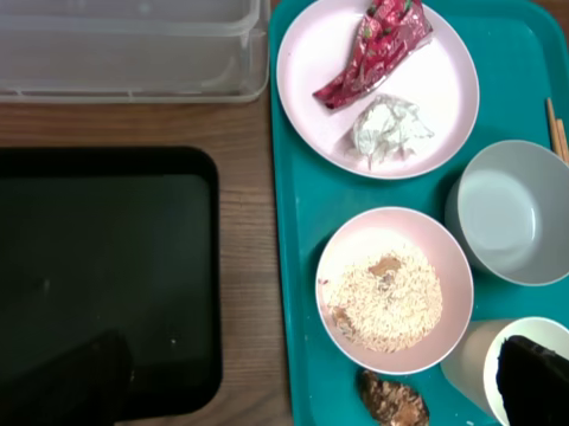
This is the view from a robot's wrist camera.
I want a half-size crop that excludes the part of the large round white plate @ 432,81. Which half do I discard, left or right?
Right.
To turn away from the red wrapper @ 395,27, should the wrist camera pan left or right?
Left.
